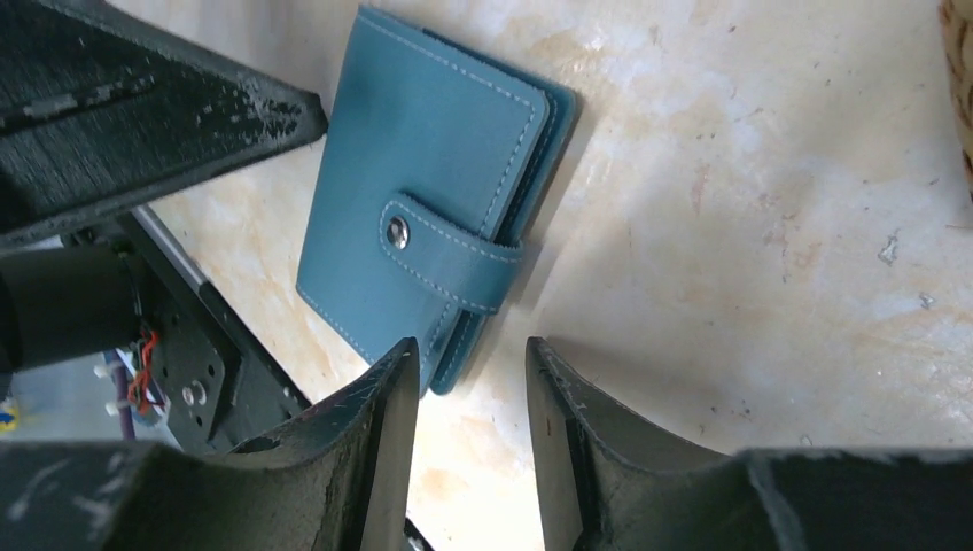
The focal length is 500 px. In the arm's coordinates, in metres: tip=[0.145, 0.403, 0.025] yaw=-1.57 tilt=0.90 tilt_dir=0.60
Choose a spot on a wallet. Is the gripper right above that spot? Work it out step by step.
Wallet: pixel (451, 129)
Spot straight below the gripper: (486, 341)
Error right in the picture ≈ -0.004 m
Error up in the picture ≈ 0.063 m
Picture right, in the arm's axes = (cos(yaw), sin(yaw)) = (cos(-1.57), sin(-1.57)) = (0.001, -1.000)
Picture up, in the arm's axes = (-sin(yaw), cos(yaw)) = (1.000, 0.001)
Move = error right * picture right + error up * picture up = -0.004 * (0.001, -1.000) + 0.063 * (1.000, 0.001) = (0.063, 0.004) m
Goal = tip + move = (0.145, 0.403) + (0.063, 0.004) = (0.208, 0.407) m
Length of the move = sqrt(0.063^2 + 0.004^2) = 0.063 m
Lined up (within 0.02 m)? 0.063 >= 0.02, so no
